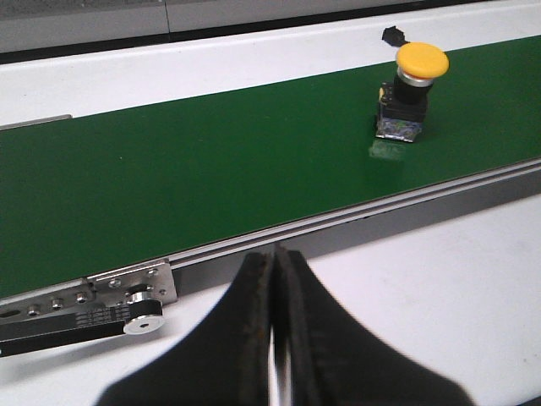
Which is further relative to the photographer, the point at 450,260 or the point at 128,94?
the point at 128,94

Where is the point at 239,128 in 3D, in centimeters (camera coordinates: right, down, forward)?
(-2.7, -4.7, 35.5)

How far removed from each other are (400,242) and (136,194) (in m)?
0.232

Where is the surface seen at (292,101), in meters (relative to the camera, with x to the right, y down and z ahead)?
(0.019, -0.075, 0.379)

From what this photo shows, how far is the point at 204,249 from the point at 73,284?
8.5cm

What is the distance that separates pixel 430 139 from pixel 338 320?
0.311 m

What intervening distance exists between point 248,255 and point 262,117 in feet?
0.856

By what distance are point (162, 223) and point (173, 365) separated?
0.780ft

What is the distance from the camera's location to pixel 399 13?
0.607 m

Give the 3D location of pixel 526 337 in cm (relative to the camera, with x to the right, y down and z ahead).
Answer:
(20.3, 12.1, 33.2)

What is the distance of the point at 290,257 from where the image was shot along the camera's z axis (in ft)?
0.373

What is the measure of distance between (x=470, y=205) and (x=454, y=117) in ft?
0.290

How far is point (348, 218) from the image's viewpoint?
1.056ft

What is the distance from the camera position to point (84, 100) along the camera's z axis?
18.19 inches

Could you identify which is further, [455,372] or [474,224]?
[474,224]

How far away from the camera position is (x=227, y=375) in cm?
6.2

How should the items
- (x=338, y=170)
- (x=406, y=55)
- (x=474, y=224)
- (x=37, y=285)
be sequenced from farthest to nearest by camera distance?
(x=474, y=224) → (x=338, y=170) → (x=406, y=55) → (x=37, y=285)

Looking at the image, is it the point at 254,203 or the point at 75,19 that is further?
the point at 75,19

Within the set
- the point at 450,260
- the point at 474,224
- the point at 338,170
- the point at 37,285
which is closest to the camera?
the point at 37,285

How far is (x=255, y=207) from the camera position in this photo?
0.307 meters

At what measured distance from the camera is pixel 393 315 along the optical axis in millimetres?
336

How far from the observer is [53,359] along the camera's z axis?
0.991 ft

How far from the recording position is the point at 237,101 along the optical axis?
376mm
